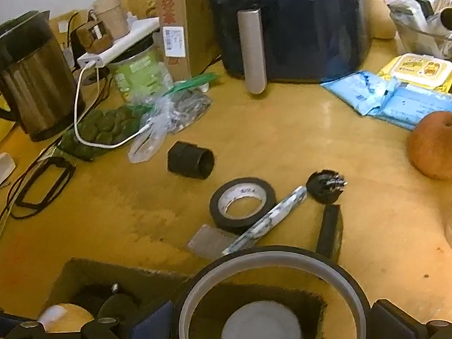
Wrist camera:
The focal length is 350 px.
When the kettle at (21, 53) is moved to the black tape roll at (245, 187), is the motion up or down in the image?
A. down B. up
A
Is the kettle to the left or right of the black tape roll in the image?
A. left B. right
A
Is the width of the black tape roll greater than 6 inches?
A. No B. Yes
A
